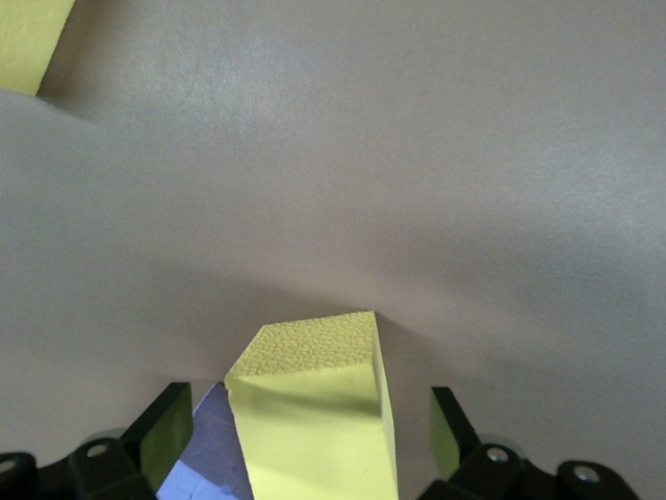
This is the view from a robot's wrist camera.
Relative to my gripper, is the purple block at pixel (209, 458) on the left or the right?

Left

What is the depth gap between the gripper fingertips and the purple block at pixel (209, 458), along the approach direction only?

~9 millimeters

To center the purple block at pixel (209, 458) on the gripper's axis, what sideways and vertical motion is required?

Left 45 millimeters; down 28 millimeters

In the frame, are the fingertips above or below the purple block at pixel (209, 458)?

Above

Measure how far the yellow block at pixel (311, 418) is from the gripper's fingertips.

~10 millimeters

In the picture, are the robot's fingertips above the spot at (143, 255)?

No

